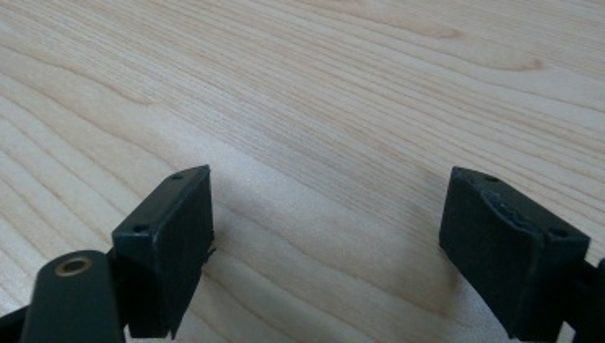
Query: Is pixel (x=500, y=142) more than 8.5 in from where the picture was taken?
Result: no
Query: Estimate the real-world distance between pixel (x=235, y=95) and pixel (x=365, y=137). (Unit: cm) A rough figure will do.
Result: Roughly 5 cm in a straight line.
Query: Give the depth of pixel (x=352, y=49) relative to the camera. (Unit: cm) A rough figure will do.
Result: 14 cm, roughly.
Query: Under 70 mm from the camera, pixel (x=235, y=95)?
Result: no
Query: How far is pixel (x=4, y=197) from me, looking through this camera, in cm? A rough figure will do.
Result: Maybe 11 cm.
